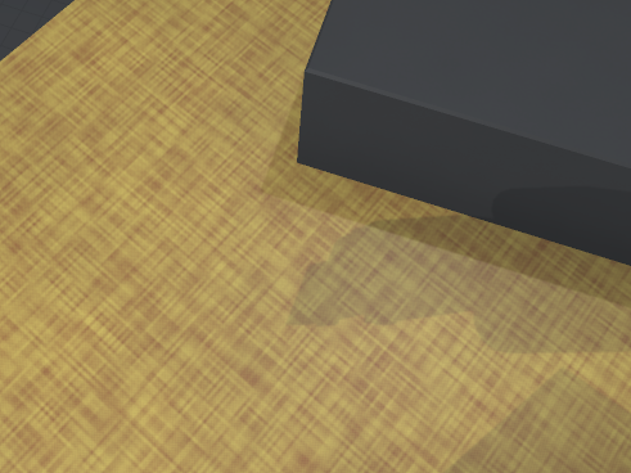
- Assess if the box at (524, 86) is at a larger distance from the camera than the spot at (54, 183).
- no
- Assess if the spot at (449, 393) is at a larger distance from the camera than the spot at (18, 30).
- no
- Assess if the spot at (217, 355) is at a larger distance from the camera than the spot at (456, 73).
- yes
